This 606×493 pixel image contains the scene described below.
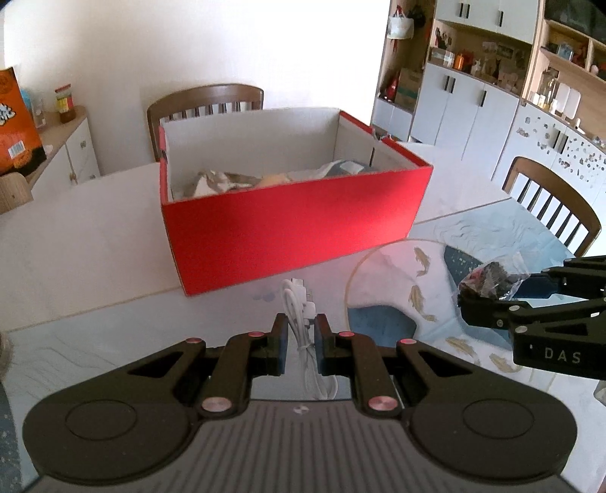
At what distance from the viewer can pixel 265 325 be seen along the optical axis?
246 mm

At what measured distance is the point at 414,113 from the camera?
2.337 m

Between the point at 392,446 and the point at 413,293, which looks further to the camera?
the point at 413,293

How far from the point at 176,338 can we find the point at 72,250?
0.700 feet

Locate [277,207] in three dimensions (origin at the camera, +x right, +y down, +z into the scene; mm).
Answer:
(-18, -37, 228)

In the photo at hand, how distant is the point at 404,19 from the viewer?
2.021 meters

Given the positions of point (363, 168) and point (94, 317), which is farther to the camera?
point (363, 168)

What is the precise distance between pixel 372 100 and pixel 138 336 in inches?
55.65

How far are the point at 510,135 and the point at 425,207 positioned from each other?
1925mm

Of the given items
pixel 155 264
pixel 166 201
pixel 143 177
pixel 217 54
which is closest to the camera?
pixel 166 201

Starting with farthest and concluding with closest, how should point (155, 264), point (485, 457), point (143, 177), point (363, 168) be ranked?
point (143, 177) > point (363, 168) > point (155, 264) > point (485, 457)

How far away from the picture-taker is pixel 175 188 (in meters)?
0.379

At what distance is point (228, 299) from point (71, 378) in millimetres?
177

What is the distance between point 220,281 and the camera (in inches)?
10.31

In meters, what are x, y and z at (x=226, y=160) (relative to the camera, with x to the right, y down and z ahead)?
(-0.107, -0.135, 0.389)

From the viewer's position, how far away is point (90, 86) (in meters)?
0.674

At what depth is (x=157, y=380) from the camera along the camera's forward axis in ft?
0.213

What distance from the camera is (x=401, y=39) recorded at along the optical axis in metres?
2.232

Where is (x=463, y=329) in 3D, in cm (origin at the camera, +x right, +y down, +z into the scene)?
(17.1, 8.0, 25.5)

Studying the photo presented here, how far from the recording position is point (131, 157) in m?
0.944

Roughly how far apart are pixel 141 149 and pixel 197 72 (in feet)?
1.218

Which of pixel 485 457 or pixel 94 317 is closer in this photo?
pixel 485 457

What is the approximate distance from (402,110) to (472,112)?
82.7 centimetres
